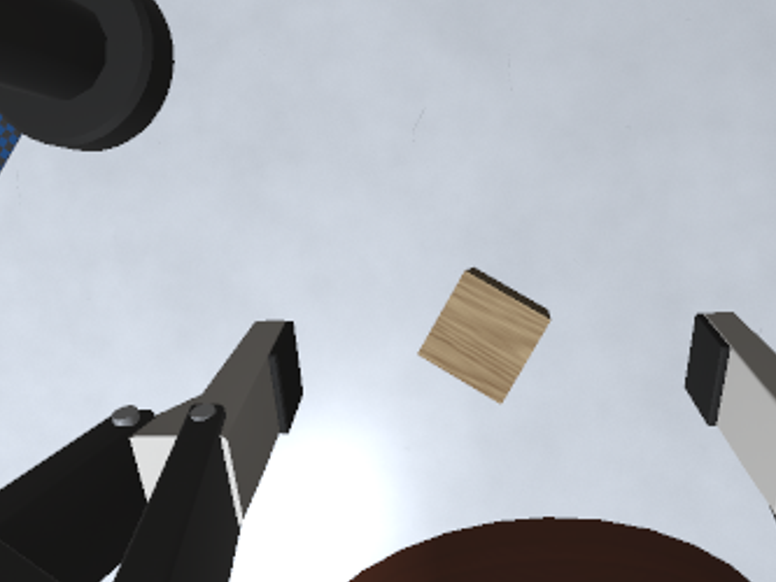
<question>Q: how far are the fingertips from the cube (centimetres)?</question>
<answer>8 cm</answer>
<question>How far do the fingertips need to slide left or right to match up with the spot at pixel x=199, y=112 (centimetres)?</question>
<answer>left: 13 cm</answer>
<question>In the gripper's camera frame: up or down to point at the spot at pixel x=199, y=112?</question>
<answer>up</answer>
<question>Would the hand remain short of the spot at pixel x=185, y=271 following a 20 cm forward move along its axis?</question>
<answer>nope</answer>
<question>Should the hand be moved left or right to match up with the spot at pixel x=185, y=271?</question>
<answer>left</answer>
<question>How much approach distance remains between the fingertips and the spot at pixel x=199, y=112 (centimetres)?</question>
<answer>16 cm</answer>
